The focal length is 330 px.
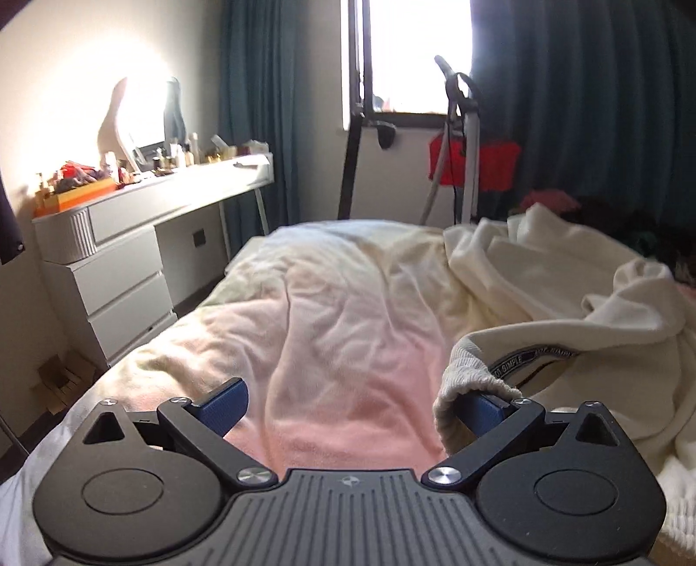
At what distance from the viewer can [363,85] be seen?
63.27 inches

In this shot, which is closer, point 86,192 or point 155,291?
point 86,192

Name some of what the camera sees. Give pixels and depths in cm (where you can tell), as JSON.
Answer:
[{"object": "window", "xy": [418, 52]}, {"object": "ribbed hem", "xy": [466, 370]}, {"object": "red bag", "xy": [496, 165], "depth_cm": 110.4}, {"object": "white dressing table", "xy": [144, 218], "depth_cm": 93.5}]

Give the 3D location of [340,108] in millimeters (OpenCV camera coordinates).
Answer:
(-66, -1109, 1645)

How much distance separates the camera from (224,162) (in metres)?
1.300

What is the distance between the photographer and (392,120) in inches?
63.41

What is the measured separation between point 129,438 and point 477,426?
0.366ft

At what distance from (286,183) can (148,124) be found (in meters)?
0.884

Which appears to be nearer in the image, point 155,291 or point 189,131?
point 155,291

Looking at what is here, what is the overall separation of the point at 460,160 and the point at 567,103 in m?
0.795

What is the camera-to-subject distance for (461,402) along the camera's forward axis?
0.119 metres

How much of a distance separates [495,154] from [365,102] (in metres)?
0.945

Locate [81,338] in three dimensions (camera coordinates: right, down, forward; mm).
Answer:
(-993, 140, 874)

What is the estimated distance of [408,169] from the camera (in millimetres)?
1686

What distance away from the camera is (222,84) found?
1629 millimetres

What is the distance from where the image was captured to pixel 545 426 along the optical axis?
0.263 ft

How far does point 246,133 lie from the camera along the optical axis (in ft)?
5.533

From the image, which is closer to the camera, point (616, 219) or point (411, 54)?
point (616, 219)
